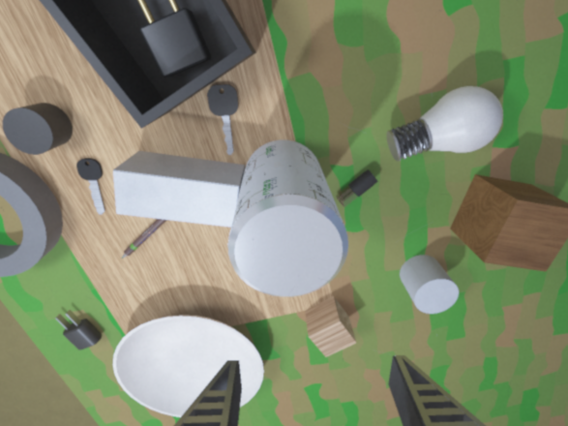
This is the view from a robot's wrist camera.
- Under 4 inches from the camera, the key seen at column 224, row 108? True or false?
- false
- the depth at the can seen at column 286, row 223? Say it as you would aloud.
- seven inches
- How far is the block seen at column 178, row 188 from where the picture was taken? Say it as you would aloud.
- nine inches
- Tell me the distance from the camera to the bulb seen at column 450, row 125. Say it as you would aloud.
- nine inches
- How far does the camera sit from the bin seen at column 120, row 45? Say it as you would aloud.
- nine inches
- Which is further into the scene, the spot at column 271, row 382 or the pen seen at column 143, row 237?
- the spot at column 271, row 382
